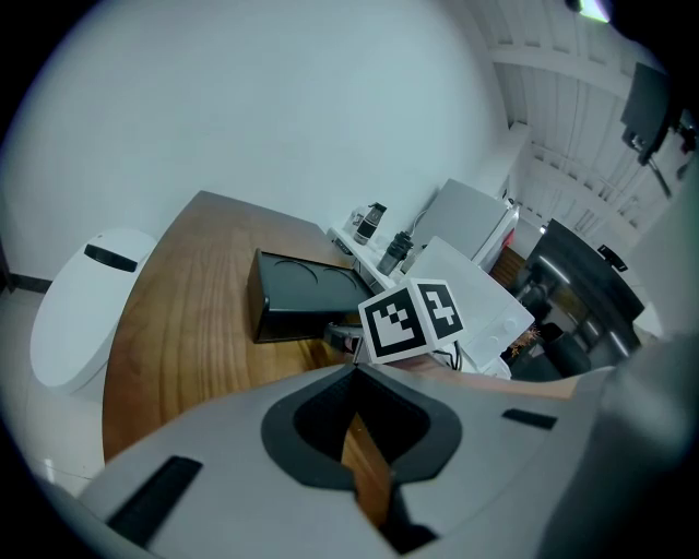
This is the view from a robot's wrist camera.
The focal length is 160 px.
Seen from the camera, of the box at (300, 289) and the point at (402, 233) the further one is the point at (402, 233).
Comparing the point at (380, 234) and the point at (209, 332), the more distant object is the point at (380, 234).
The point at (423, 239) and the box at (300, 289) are one hundred eight centimetres apart.
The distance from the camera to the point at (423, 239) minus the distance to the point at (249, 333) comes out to eighty-nine centimetres.
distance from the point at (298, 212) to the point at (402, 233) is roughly fifty-two centimetres
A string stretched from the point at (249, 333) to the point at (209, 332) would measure six centimetres.
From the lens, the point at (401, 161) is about eighty-three centimetres away.
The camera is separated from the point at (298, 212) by seventy-eight centimetres.
